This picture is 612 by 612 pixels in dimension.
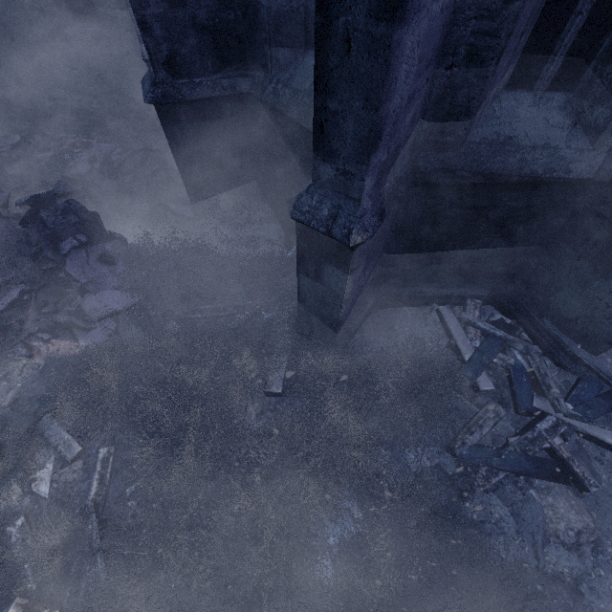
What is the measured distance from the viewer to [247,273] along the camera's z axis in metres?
4.91

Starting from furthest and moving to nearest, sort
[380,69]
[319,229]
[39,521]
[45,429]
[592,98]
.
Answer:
[45,429] > [39,521] > [592,98] > [319,229] > [380,69]

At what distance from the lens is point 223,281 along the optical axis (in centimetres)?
485

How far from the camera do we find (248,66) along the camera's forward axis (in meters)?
4.07

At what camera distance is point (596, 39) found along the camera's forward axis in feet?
8.57

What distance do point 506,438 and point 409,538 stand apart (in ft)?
5.81

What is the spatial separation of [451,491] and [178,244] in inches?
208

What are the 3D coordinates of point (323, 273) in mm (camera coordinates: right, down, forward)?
(186, -347, 3215)

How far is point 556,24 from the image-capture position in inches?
101

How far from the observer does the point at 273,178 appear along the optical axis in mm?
4746

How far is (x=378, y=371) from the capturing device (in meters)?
4.18

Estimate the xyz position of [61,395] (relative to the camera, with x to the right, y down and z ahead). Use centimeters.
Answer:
(-302, 111, 379)

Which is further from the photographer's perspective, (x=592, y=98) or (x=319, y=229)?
(x=592, y=98)

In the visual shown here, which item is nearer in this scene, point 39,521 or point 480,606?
point 480,606

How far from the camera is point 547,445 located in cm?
368

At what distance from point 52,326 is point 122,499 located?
2.75 m

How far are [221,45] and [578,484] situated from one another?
266 inches

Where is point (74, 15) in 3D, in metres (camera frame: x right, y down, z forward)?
(-4.54, -5.68, 5.99)

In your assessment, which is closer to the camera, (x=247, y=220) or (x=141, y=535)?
(x=141, y=535)

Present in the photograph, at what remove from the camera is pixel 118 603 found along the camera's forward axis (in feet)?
9.23

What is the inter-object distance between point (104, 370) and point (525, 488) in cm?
522

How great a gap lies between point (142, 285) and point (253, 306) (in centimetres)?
184

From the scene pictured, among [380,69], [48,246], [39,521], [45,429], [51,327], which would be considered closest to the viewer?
[380,69]
